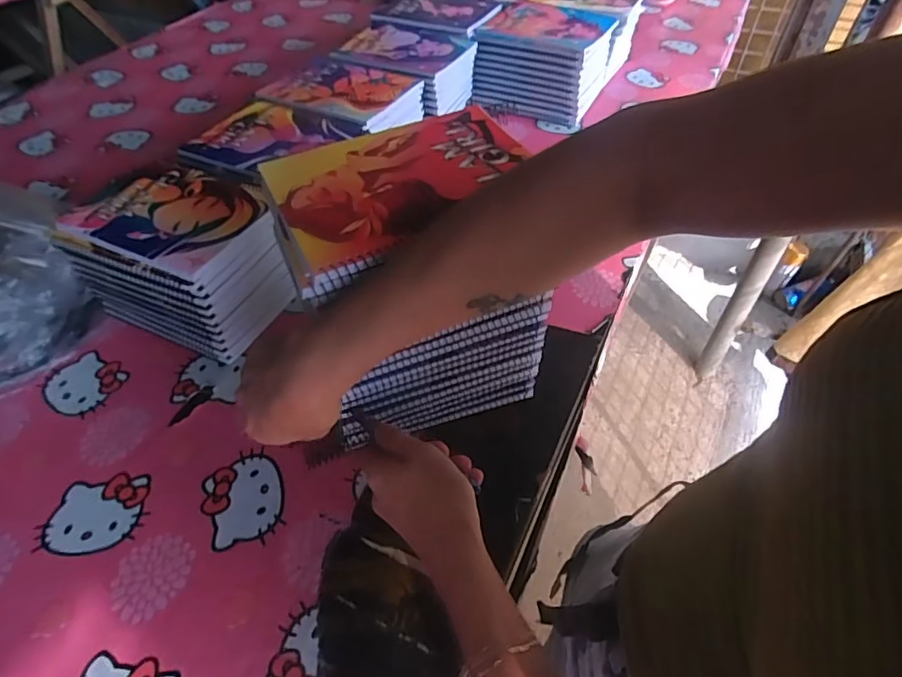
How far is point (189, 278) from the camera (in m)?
0.549
